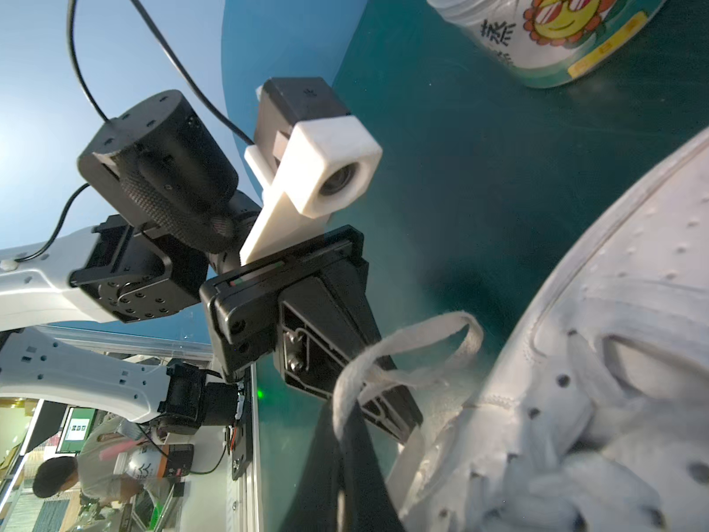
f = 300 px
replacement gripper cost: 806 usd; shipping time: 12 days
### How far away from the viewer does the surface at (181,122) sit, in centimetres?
14.4

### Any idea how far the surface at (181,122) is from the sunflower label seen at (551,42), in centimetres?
19.4

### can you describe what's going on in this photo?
a black robot gripper on a white arm is working next to a lace-up shoe on a dark green surface, with a looped lace by its jaws. a container with a smiling cartoon flower on it sits near the top. in the background there's another robot arm, a screen and a person.

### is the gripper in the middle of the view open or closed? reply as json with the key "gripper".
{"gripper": "closed"}

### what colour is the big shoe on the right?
the shoe is white.

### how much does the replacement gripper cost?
the replacement gripper costs 806 usd.

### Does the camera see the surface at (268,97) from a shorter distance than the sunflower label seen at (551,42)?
yes

